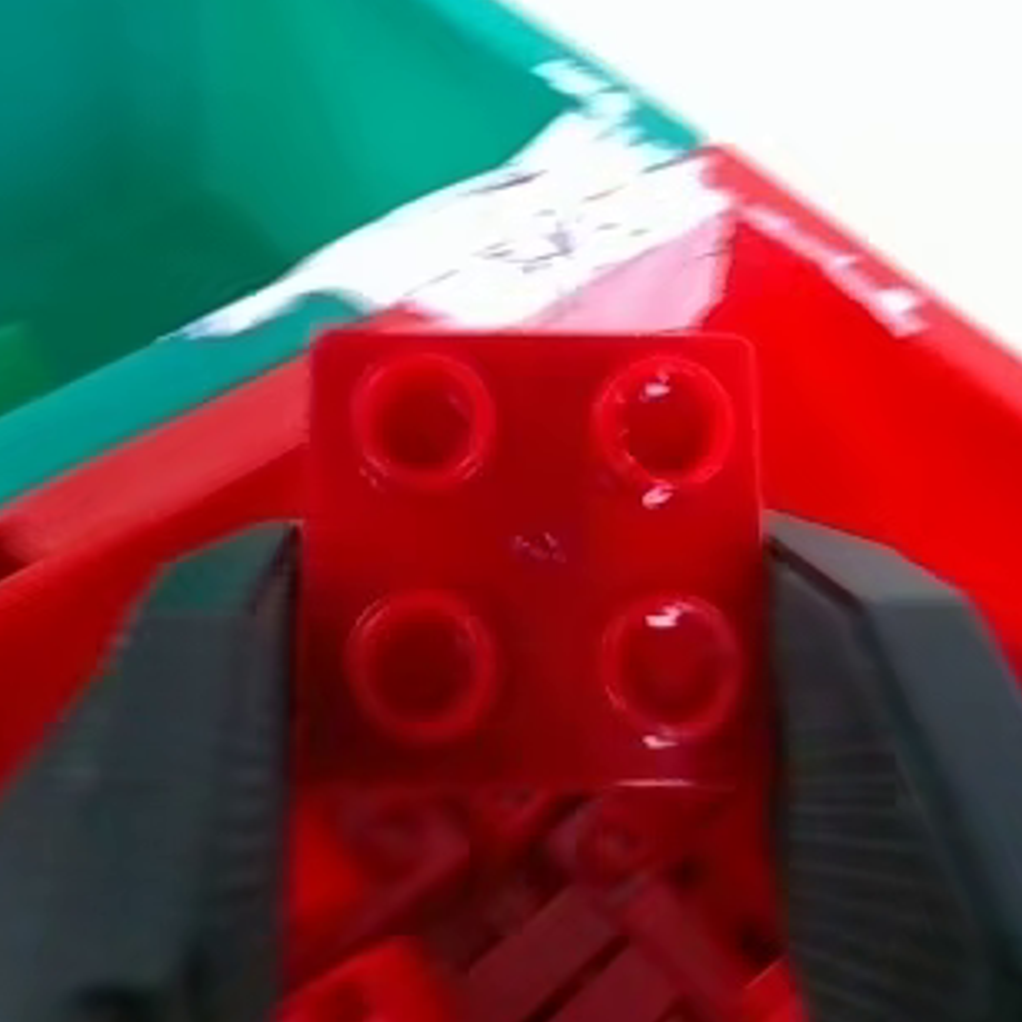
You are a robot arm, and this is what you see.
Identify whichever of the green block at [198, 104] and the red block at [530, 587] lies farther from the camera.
green block
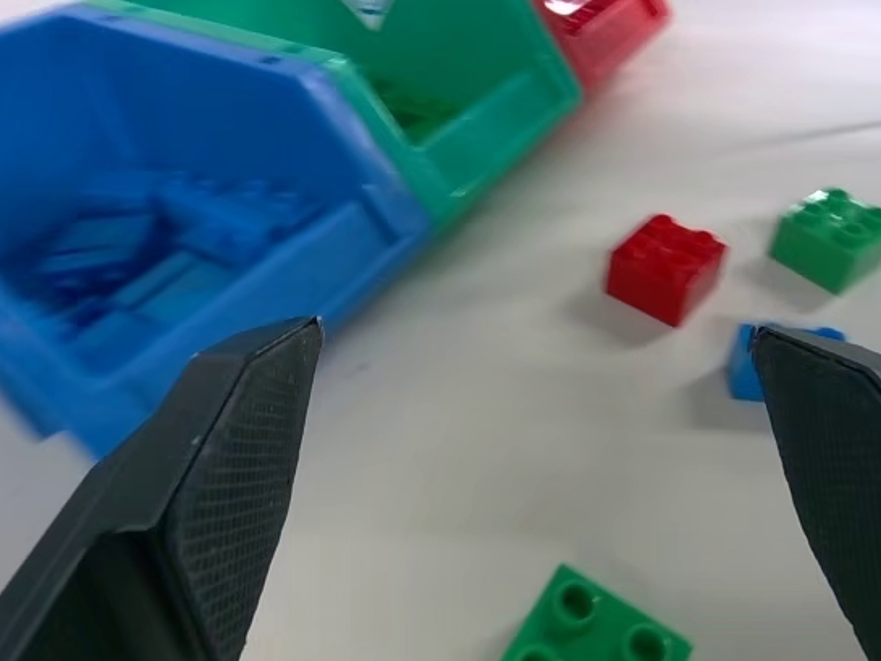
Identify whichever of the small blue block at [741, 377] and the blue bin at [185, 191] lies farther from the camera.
blue bin
